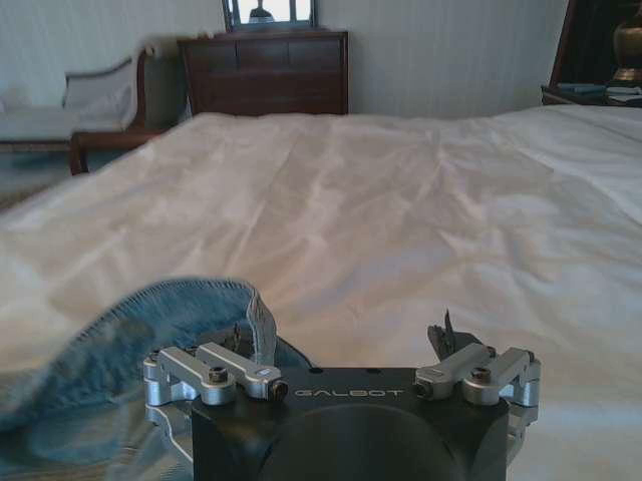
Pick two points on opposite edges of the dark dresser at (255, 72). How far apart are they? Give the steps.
Physical size: about 112.8 cm
Edges: (187, 73), (347, 71)
Apparent size = sqrt((347 - 187)^2 + (73 - 71)^2) = 160 px
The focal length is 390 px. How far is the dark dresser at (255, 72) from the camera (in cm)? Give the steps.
Distance from the camera = focal length * physical size / apparent size = 390 * 112.8 / 160 = 274.9 cm
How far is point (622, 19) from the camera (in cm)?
261.8
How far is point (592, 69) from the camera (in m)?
2.813
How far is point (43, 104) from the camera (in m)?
3.405
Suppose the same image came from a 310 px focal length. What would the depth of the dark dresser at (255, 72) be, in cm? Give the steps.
Distance from the camera = focal length * physical size / apparent size = 310 * 112.8 / 160 = 218.6 cm
